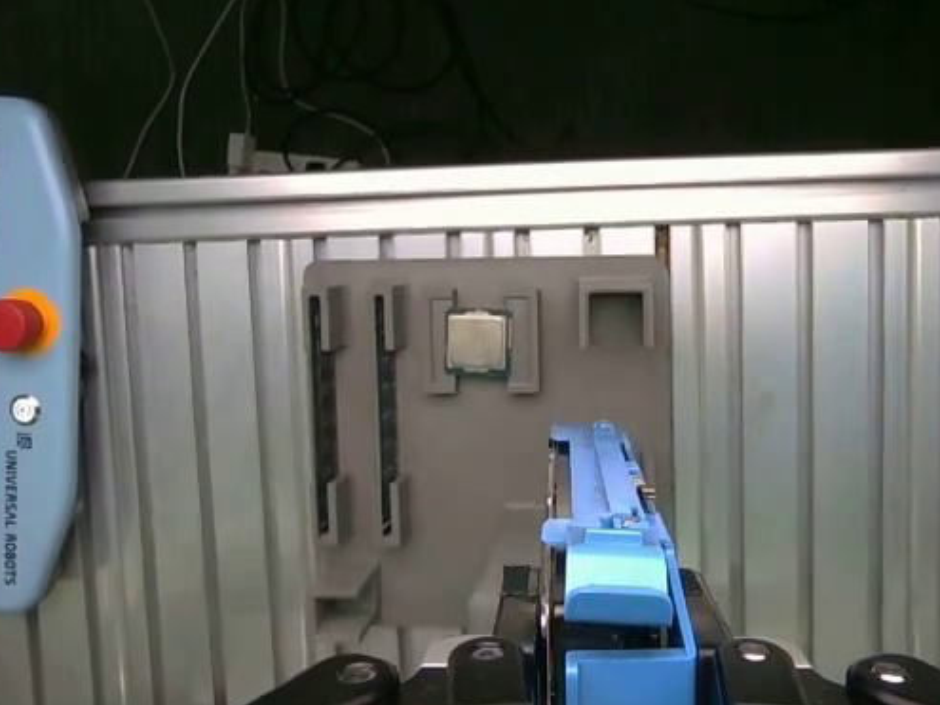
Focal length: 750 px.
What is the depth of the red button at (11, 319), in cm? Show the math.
True size ~ 2.9 cm
Endpoints: (11, 299), (11, 352)
Size in the image = 352 - 299 = 53 px
Depth = focal length * true size / size in the image = 750 * 2.9 / 53 = 41.0 cm
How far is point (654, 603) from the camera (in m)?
0.120
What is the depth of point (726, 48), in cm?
122.9
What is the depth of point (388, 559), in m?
0.439
